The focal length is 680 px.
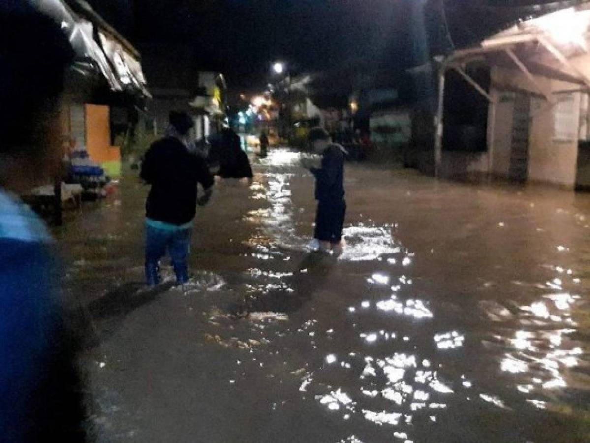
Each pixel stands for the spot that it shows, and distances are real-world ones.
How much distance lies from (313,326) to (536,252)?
14.6 ft

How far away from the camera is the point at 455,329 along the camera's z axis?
18.7 feet

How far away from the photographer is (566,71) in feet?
55.4

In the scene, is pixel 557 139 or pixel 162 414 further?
pixel 557 139

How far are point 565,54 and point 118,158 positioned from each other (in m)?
12.2

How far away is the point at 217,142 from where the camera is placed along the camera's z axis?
15391 mm

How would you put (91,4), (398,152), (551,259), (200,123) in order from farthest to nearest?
(200,123), (398,152), (91,4), (551,259)

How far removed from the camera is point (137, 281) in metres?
7.10

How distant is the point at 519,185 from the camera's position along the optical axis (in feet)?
58.1

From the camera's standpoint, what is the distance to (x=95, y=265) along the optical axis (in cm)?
782

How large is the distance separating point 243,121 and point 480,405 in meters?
74.9

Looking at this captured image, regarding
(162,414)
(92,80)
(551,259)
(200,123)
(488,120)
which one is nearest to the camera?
(162,414)

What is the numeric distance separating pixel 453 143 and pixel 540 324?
17760 millimetres

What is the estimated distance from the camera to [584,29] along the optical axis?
15.3 metres

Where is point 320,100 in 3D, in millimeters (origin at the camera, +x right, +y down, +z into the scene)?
(1633, -7742, 43312)

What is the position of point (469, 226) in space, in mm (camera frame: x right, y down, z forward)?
(2848, 76, 11062)

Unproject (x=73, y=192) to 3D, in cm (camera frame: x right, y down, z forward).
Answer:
(-391, -52, 1195)

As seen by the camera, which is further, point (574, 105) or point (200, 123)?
point (200, 123)

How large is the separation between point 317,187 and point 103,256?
2835 millimetres

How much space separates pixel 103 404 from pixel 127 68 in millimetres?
12642

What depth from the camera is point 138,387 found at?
4.38 meters

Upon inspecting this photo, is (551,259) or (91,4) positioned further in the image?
(91,4)

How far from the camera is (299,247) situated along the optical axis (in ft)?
30.2
